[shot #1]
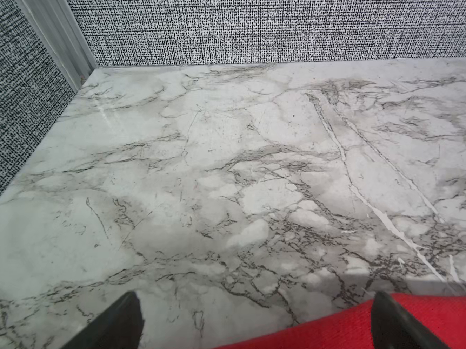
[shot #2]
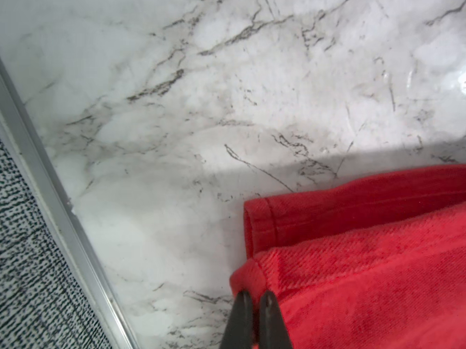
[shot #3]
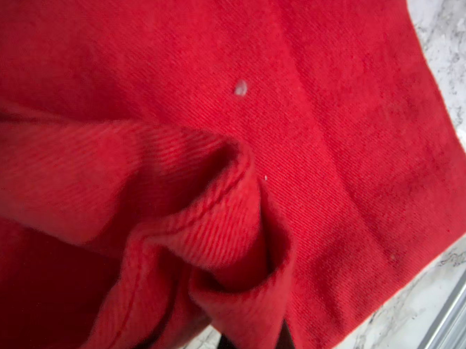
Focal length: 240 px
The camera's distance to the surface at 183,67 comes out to 8.6 centimetres.
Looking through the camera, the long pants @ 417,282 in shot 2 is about 12.8 centimetres away.
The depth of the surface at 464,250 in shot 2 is 12.6 centimetres.
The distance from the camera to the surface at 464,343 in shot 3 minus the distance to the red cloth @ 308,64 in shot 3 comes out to 11.5 centimetres.
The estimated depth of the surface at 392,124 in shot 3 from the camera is 11.4 centimetres.
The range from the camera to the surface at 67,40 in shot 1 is 39.3 centimetres.
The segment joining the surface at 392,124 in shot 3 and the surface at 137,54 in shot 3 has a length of 11.9 centimetres.
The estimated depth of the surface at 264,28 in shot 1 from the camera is 38.5 centimetres.
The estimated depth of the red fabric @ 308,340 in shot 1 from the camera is 13.0 centimetres.
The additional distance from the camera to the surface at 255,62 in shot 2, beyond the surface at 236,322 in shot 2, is 3.9 centimetres.
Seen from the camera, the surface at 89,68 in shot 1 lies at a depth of 42.4 centimetres.
